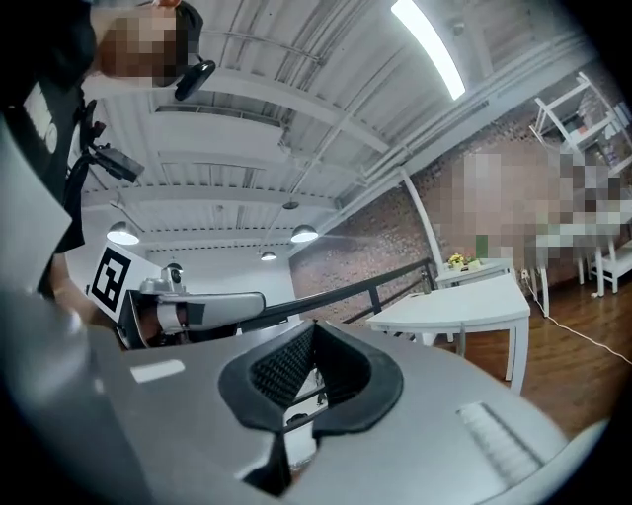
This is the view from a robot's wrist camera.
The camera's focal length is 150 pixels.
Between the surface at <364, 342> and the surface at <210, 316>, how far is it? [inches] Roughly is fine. around 5 in
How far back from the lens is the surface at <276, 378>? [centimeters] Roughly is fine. around 7 cm
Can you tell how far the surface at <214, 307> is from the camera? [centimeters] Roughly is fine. around 11 cm
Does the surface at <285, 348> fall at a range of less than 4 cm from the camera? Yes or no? no
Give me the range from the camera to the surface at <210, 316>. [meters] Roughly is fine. around 0.11 m
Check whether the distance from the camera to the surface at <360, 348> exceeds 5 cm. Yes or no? yes
